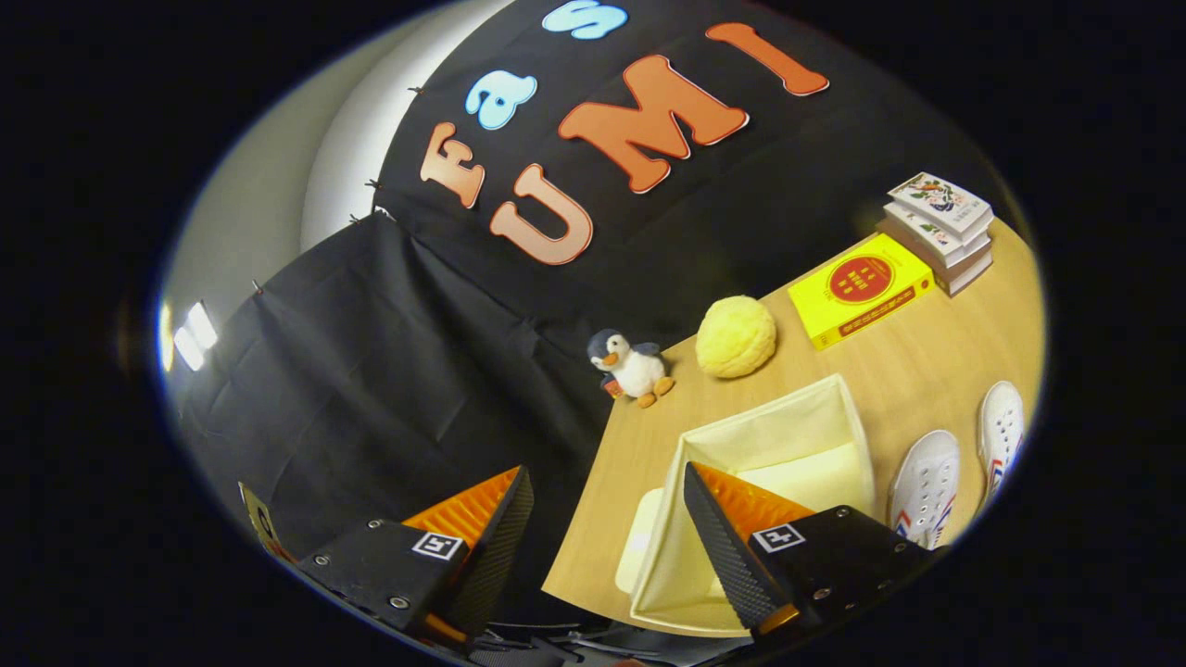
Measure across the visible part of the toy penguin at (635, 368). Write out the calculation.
Actual span ≈ 21.7 cm
Endpoints: (588, 343), (671, 387)
Span in the image = sqrt((671 - 588)^2 + (387 - 343)^2) = 94 px
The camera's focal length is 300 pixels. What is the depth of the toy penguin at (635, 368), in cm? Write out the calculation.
Depth = focal length * actual span / span in the image = 300 * 21.7 / 94 = 69.3 cm
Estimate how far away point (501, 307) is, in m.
1.053
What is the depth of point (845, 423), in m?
0.231
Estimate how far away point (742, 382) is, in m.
0.521
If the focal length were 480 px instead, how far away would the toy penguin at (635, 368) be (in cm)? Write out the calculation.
Depth = focal length * actual span / span in the image = 480 * 21.7 / 94 = 110.8 cm
